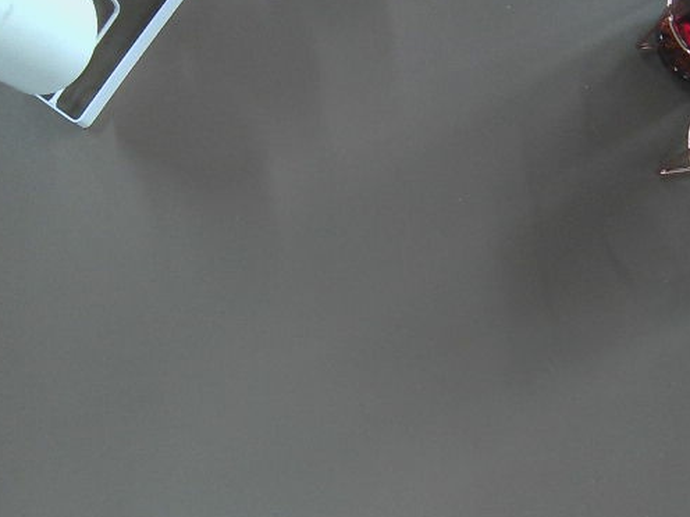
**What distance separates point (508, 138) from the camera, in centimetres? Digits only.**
44

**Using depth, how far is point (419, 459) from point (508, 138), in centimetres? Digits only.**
23

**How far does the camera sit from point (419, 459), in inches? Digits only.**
17

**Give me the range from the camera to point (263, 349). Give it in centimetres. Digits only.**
44

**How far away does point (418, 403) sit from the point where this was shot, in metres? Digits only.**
0.43

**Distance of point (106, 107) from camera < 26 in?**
yes

